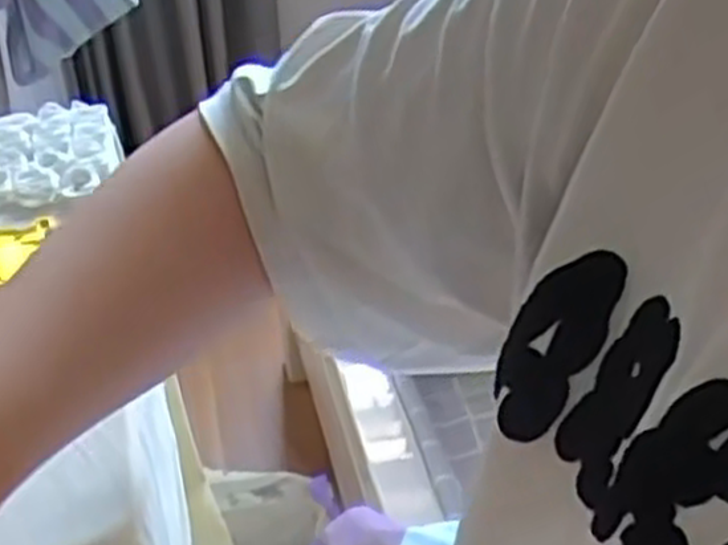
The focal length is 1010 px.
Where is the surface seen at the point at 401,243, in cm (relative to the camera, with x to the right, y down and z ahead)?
(1.4, -1.1, 37.5)

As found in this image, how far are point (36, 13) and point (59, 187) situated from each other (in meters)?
0.449

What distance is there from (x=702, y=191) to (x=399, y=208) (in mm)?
126

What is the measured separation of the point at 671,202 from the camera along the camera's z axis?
0.274 metres

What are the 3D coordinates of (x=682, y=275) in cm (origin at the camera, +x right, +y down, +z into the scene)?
(8.4, 0.1, 27.4)

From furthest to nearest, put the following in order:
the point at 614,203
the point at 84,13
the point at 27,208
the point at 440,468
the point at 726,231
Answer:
the point at 84,13, the point at 440,468, the point at 27,208, the point at 614,203, the point at 726,231

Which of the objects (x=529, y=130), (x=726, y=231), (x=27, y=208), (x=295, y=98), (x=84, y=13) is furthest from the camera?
(x=84, y=13)

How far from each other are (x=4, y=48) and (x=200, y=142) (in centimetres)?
71.1

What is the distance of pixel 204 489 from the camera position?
1.063m

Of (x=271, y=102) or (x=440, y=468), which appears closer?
(x=271, y=102)

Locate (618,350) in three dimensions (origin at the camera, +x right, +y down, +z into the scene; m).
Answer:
(0.074, 0.023, 0.299)

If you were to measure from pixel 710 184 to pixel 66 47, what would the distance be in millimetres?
946

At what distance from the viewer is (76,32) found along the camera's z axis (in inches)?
42.15

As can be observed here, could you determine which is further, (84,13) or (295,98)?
(84,13)

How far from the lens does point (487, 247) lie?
0.373 meters

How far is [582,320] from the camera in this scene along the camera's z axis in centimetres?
30.6

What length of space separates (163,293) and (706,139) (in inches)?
9.27

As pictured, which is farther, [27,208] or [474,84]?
[27,208]

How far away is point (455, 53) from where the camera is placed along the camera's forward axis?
1.128 ft

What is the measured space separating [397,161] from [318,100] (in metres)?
0.054

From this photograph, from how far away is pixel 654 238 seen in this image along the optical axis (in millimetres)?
281

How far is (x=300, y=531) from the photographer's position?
1.205m

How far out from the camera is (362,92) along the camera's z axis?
38.1 centimetres
